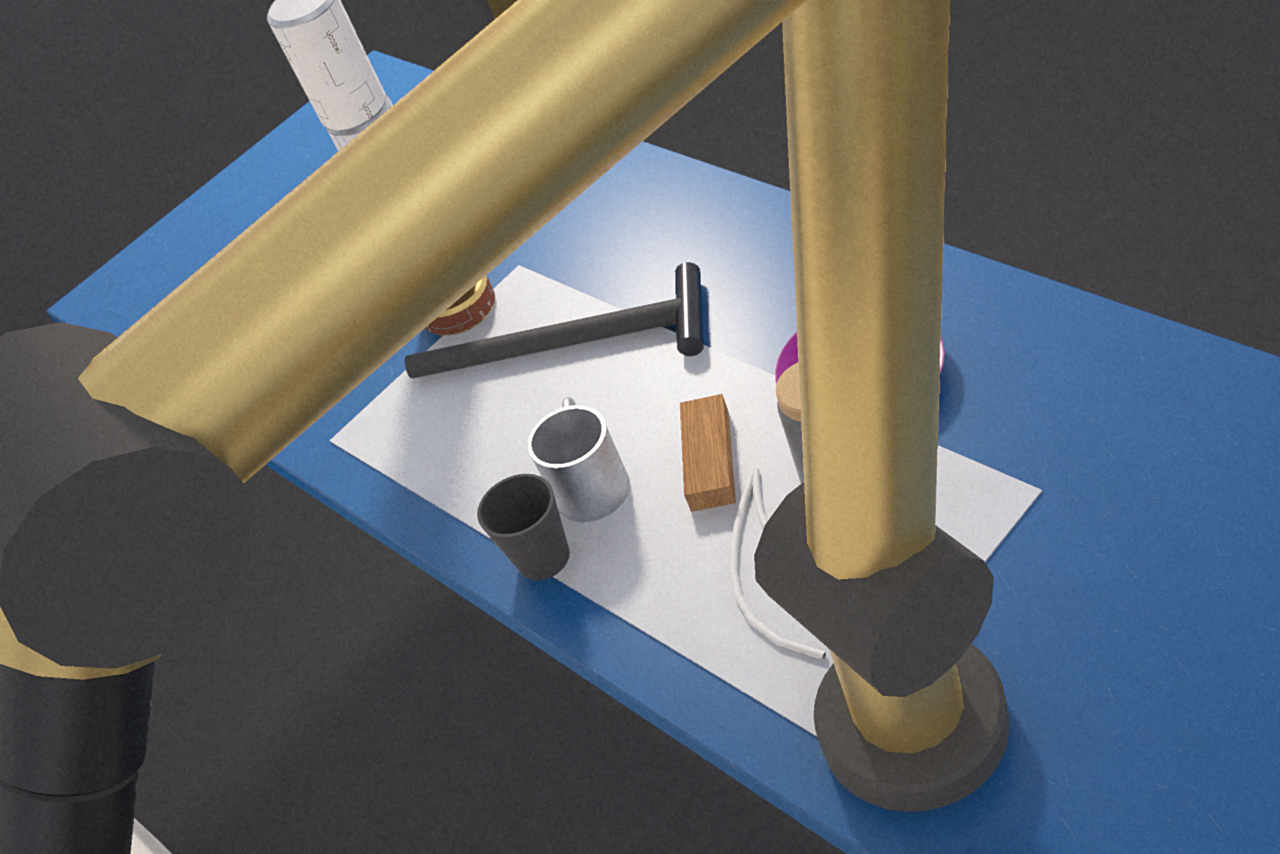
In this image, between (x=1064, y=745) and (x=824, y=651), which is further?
(x=824, y=651)

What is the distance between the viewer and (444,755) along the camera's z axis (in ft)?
7.474

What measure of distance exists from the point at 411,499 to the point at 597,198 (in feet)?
1.440

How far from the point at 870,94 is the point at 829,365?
0.171m

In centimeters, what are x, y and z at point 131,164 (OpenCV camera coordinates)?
(-126.4, -65.3, 374.0)

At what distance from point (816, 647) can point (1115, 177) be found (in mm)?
1790

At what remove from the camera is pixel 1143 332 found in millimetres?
1329

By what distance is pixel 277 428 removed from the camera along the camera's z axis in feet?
2.114

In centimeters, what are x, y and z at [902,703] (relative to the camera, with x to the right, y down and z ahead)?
(18.0, 18.9, 103.0)

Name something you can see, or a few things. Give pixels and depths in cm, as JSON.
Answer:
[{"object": "mug", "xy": [585, 477], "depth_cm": 131.8}, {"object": "hammer", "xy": [580, 331], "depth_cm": 150.5}]

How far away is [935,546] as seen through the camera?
942 mm

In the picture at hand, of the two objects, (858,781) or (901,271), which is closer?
(901,271)

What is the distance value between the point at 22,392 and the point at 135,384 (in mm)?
50

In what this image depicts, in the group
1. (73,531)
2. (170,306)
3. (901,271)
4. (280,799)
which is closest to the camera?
(73,531)

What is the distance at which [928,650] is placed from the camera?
3.170ft

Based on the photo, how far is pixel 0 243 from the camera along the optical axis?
12.011 feet

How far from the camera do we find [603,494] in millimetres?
1340

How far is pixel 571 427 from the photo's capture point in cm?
136.9
